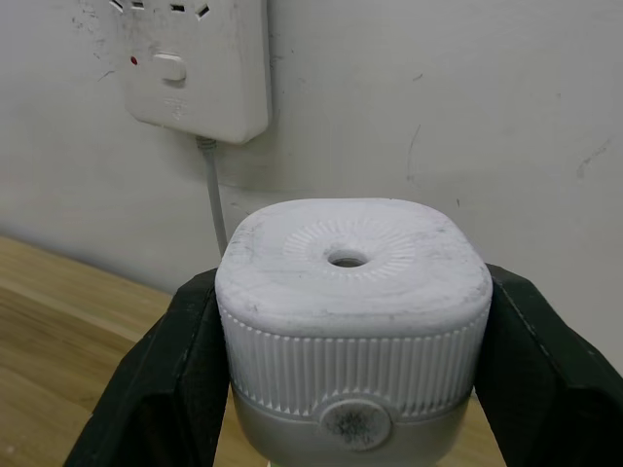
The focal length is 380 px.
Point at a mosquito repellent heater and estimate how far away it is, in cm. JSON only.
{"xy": [352, 305], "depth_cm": 6.7}
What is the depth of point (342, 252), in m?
0.090
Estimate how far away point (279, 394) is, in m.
0.071
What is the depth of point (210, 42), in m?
0.174
